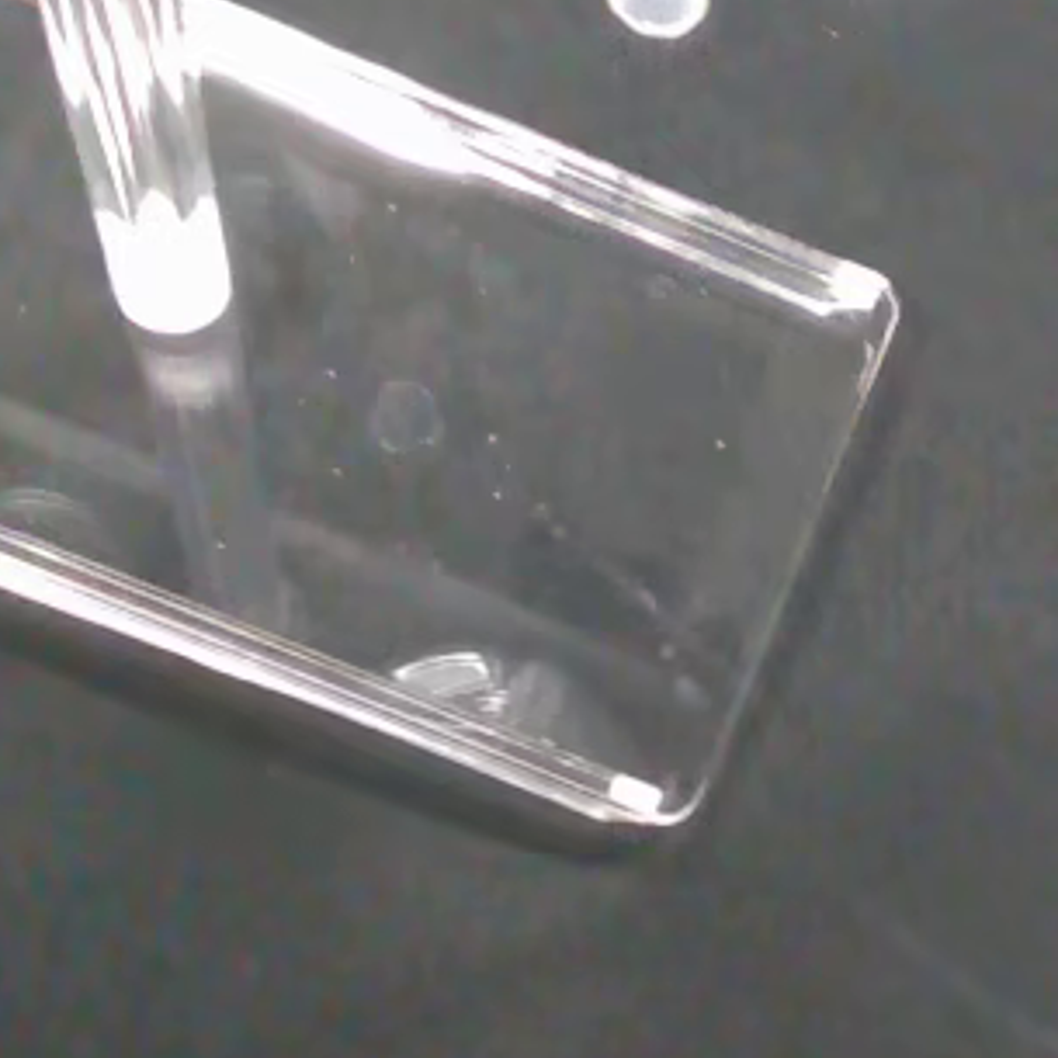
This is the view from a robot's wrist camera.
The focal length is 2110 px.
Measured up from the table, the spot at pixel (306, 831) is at 0.0 centimetres.
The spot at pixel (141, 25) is 7.1 centimetres above the table.
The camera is 28.9 centimetres above the table.
